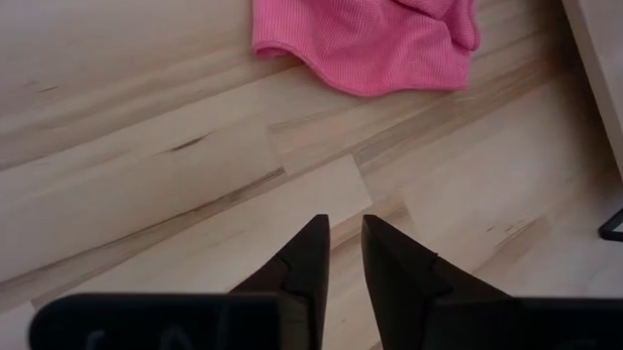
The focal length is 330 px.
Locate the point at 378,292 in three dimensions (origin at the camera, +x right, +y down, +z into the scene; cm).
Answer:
(1.8, 3.2, 8.8)

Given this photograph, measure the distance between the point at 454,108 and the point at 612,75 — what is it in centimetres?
14.9

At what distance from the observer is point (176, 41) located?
0.201 metres

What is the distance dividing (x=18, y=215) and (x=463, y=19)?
0.313m

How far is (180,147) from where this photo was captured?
0.199 metres

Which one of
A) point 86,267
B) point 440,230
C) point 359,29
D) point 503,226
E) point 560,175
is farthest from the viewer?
point 560,175

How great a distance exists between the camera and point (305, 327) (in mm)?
52

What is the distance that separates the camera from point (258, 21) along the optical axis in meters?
0.201

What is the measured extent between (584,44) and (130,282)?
15.68 inches

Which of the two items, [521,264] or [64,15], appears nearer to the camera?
[64,15]

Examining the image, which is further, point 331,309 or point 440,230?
point 440,230

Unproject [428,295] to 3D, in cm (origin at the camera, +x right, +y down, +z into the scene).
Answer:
(2.1, 2.2, 5.8)

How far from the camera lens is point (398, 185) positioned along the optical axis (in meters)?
0.252

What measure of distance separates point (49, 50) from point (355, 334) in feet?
0.846

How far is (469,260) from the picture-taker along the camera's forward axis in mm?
273

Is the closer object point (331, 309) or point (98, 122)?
point (98, 122)

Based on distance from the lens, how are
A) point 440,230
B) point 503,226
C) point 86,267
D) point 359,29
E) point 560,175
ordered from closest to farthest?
point 86,267 < point 359,29 < point 440,230 < point 503,226 < point 560,175

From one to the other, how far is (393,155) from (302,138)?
0.074 metres

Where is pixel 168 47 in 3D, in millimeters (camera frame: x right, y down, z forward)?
(-87, -77, 199)

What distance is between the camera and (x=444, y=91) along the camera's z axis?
27.2cm

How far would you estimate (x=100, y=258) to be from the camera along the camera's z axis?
182 mm

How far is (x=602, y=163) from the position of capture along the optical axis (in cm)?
34.2
